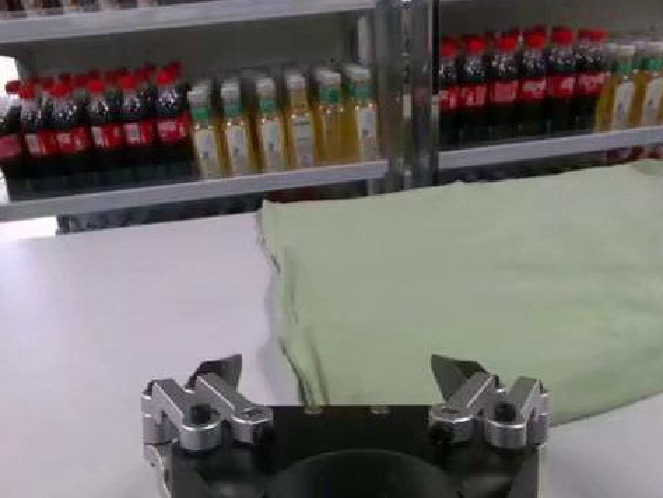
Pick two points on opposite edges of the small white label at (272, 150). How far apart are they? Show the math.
Actual size ≈ 11.0 cm
Endpoints: (269, 120), (275, 170)
Size in pixels = √((275 − 269)² + (170 − 120)²) = 50 px
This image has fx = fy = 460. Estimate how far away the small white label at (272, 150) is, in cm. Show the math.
Depth = focal length × actual size / size in pixels = 460 × 11.0 / 50 = 101.2 cm
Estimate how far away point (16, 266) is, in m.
0.496
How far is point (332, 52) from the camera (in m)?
1.325
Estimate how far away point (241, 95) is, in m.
1.034
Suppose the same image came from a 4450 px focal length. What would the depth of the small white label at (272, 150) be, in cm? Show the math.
Depth = focal length × actual size / size in pixels = 4450 × 11.0 / 50 = 979.0 cm
